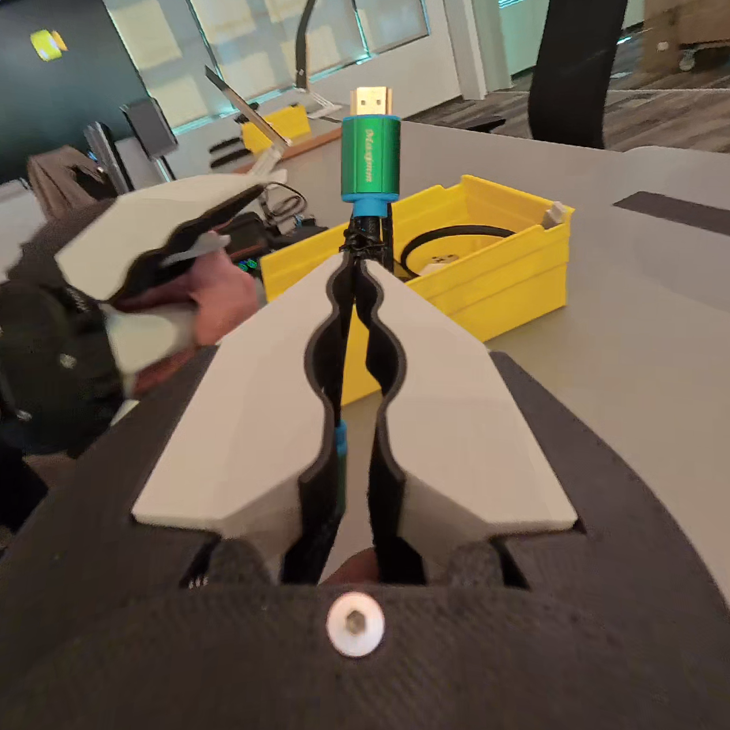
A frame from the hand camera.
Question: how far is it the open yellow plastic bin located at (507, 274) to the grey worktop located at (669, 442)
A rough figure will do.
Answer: Just about 18 centimeters.

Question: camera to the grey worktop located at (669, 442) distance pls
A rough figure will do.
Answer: About 32 centimeters from the camera.

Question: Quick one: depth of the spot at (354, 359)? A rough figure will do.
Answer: Around 42 centimeters.

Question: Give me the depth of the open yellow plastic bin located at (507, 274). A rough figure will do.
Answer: That's 42 centimeters.

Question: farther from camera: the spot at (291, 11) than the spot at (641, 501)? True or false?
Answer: True.

